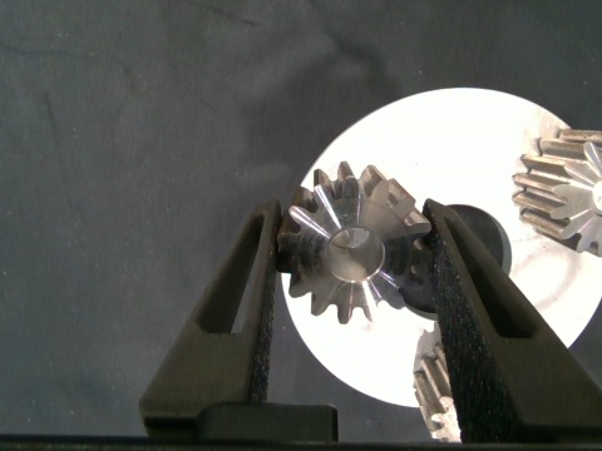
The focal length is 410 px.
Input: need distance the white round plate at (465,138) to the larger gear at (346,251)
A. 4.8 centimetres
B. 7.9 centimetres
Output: B
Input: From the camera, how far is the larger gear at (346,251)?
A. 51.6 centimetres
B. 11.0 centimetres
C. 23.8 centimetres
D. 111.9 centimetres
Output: B
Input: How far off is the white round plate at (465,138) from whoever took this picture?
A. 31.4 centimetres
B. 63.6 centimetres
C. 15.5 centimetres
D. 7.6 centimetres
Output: C
